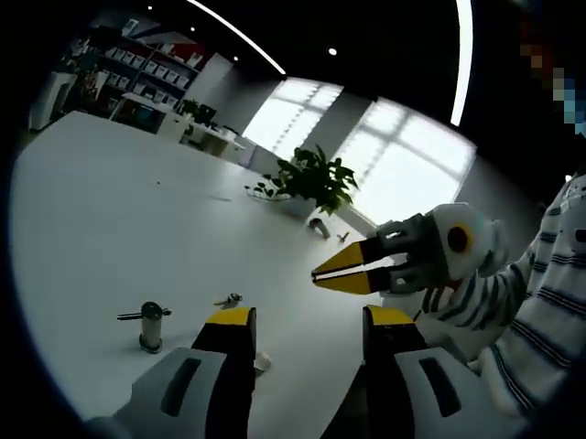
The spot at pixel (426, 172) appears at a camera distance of 213 cm.
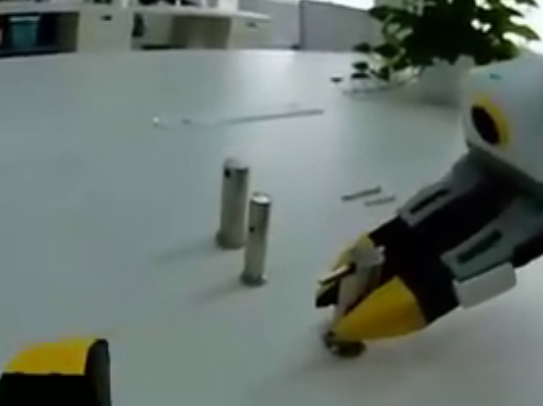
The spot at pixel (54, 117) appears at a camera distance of 52 cm.
